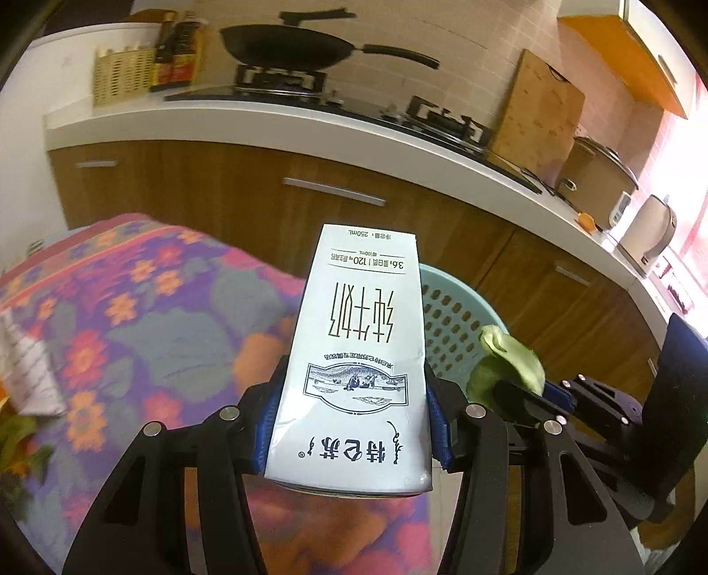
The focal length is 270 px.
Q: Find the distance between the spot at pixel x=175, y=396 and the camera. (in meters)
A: about 0.137 m
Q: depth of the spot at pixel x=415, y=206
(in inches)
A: about 14.9 in
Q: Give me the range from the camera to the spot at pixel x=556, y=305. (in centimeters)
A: about 50.7 cm
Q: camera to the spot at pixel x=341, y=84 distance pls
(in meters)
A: about 0.680 m
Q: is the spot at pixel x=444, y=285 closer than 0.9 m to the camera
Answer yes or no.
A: yes
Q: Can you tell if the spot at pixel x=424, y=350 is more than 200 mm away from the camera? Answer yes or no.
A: no
